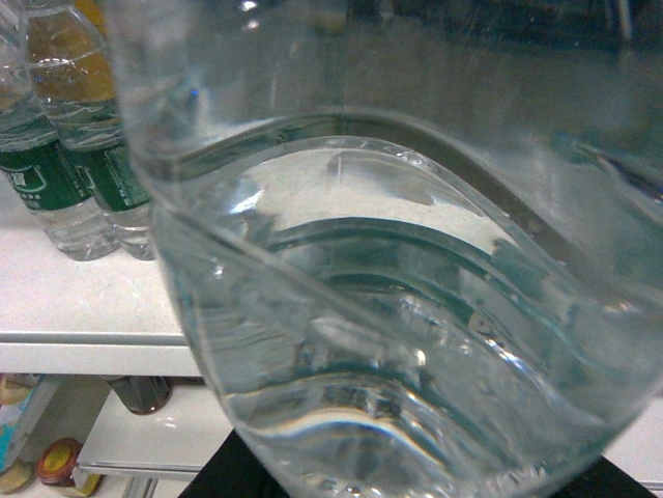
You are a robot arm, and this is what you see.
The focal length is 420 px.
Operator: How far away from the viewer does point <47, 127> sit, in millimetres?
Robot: Around 308 millimetres.
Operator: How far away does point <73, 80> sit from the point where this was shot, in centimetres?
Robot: I'd say 27.3 centimetres.
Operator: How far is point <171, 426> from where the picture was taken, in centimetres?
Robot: It's 58.7 centimetres away.
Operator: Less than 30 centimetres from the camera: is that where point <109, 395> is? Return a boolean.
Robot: false
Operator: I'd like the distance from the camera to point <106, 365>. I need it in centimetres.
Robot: 32.7 centimetres, roughly.
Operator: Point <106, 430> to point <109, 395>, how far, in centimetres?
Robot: I get 5.3 centimetres.
